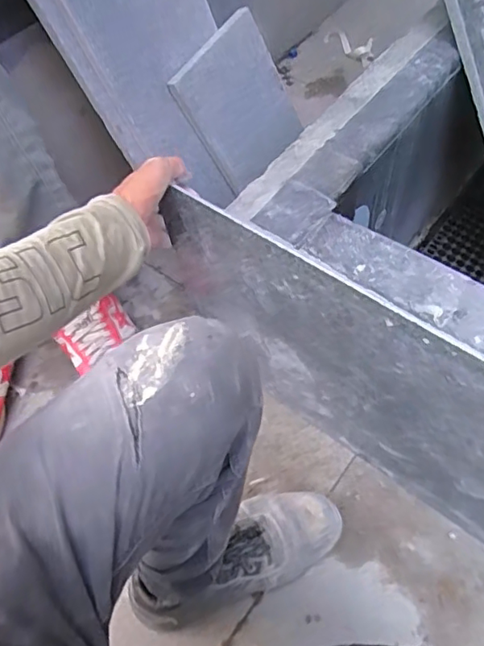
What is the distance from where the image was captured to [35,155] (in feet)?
2.36

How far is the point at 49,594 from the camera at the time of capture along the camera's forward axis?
1.292ft

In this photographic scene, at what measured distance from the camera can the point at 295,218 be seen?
658 mm

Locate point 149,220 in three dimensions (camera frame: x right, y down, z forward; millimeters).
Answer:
(-98, -111, 599)

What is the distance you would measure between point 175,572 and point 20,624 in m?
0.25

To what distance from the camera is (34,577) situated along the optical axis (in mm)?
386

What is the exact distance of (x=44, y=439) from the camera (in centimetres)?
38.7

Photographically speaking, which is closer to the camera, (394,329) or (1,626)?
(1,626)

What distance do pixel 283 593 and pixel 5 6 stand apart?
0.86 meters

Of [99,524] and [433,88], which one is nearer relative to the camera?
[99,524]

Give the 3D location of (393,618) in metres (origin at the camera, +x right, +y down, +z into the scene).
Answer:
(0.198, 0.383, 0.724)

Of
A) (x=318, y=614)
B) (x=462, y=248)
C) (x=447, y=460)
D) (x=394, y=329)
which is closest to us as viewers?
(x=394, y=329)

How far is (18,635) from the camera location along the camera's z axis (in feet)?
1.27

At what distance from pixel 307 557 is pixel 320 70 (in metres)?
1.11

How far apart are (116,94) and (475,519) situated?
2.389 ft

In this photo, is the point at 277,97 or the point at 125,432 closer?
the point at 125,432

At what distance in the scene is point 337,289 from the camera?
0.53 meters

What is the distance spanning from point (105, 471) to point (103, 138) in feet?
2.37

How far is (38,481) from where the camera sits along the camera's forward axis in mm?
380

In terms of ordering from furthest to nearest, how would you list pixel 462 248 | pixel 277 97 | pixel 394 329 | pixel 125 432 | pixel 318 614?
pixel 462 248
pixel 277 97
pixel 318 614
pixel 394 329
pixel 125 432

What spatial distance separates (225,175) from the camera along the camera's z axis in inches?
33.32

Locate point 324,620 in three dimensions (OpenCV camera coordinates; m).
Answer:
(0.109, 0.389, 0.736)

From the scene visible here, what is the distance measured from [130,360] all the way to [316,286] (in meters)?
0.24
